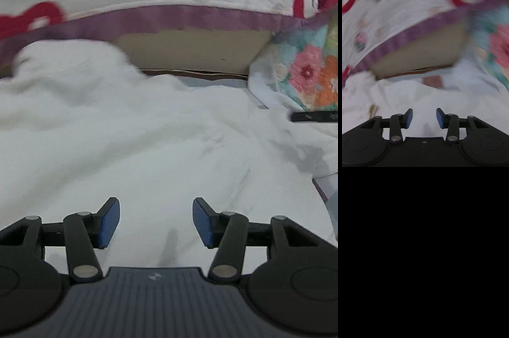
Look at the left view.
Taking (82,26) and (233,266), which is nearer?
(233,266)

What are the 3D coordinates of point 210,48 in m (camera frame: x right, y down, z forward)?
(0.090, -0.248, 0.440)

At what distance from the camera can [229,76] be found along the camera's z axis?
549 millimetres

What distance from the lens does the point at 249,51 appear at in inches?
19.79

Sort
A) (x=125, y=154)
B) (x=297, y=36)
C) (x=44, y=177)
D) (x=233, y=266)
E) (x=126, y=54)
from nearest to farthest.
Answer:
(x=233, y=266) < (x=44, y=177) < (x=125, y=154) < (x=126, y=54) < (x=297, y=36)

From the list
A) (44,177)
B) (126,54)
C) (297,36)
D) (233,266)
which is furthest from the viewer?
(297,36)

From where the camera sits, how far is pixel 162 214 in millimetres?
233

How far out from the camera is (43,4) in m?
0.22

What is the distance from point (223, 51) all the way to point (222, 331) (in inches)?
20.63

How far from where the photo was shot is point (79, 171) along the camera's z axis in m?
0.23

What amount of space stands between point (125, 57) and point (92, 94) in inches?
3.83

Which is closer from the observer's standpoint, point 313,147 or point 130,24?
point 130,24

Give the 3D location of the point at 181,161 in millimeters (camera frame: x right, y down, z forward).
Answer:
(15, -9, 284)

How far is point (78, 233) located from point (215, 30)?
44.8 cm

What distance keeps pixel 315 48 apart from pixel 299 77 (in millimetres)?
103

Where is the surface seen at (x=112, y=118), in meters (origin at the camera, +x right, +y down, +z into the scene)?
(-0.070, -0.062, 0.282)

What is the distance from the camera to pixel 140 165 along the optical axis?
0.852 ft

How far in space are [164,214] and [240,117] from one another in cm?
25.0

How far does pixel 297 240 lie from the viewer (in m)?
0.08

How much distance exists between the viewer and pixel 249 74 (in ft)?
1.89

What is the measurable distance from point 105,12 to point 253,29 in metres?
0.31

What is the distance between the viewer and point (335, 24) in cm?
48.2

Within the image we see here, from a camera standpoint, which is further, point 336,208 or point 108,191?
point 336,208
